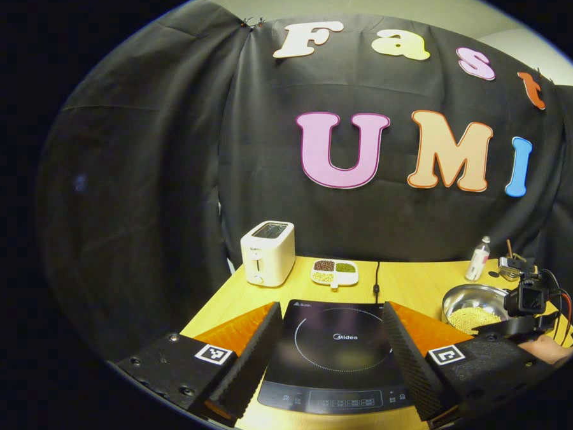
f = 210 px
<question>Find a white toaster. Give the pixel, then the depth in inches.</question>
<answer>(267, 253), 22 inches</answer>
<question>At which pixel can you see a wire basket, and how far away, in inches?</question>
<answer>Not visible.</answer>
